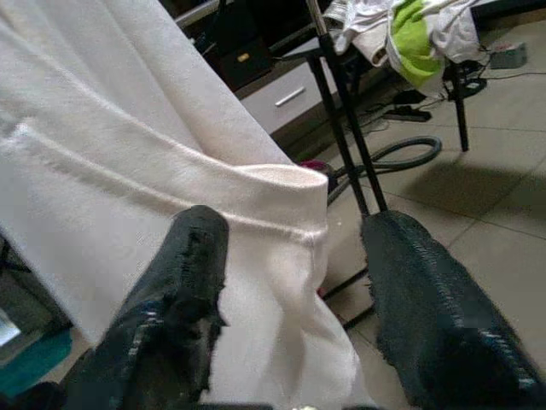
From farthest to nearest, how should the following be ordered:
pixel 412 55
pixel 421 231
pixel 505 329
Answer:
1. pixel 412 55
2. pixel 421 231
3. pixel 505 329

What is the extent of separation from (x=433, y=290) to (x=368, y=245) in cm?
3.5

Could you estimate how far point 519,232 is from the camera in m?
0.96

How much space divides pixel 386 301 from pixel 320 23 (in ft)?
2.76

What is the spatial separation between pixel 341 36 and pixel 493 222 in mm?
711

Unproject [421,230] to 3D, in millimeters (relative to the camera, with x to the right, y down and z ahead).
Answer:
(35, 7, 81)

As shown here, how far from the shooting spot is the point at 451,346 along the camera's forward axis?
0.06 metres

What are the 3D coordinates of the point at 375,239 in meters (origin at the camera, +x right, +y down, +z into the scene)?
(0.027, 0.011, 0.091)

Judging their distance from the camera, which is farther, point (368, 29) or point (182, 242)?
point (368, 29)

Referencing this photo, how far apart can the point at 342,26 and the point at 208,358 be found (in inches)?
35.95

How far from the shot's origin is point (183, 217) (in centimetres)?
8.8

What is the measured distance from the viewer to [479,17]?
0.57 m

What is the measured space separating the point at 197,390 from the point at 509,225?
1159mm

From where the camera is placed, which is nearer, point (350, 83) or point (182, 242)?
point (182, 242)

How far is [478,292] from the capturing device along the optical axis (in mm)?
62

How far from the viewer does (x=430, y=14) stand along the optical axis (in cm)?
62.0

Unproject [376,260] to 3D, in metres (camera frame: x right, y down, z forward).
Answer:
(0.027, 0.016, 0.090)

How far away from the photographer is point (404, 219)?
86mm

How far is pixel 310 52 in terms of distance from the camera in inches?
35.63

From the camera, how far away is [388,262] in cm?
8.2

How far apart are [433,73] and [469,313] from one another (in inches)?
28.56

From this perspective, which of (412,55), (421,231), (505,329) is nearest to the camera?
(505,329)
